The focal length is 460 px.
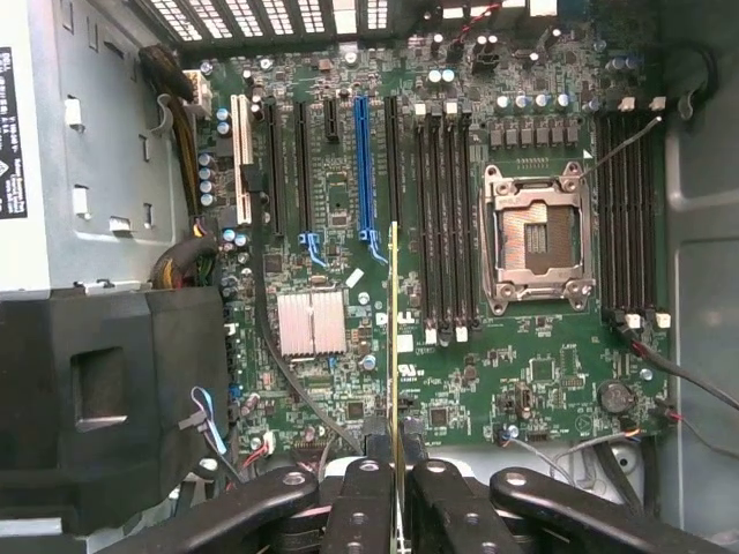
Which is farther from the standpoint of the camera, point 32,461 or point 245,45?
point 245,45

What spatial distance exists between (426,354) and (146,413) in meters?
0.184

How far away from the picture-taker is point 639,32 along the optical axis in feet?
1.015

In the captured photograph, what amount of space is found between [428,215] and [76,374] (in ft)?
0.732

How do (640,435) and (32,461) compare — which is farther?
(640,435)

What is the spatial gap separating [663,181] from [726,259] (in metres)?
0.075

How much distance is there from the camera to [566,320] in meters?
0.317

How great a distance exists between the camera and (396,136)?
0.998ft

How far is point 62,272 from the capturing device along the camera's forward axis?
0.600 ft

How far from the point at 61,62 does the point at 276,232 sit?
5.82 inches

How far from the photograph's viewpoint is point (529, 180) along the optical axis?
1.015 ft

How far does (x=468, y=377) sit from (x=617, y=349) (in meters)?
0.107

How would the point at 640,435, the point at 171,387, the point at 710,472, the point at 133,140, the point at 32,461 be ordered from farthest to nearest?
the point at 640,435 → the point at 710,472 → the point at 133,140 → the point at 171,387 → the point at 32,461

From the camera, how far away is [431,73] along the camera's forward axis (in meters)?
0.304

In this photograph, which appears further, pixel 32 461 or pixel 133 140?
pixel 133 140

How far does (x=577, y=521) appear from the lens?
0.086m

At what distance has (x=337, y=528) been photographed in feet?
0.266

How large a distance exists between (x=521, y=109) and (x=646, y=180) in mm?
98

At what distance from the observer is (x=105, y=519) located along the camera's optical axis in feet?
0.624

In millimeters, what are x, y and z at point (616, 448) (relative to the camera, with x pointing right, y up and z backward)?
(183, -123, -333)

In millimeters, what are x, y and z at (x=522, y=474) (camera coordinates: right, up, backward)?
(35, -43, -102)

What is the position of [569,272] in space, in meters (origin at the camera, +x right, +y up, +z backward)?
(0.138, 0.007, -0.310)

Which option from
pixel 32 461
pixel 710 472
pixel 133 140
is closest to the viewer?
pixel 32 461
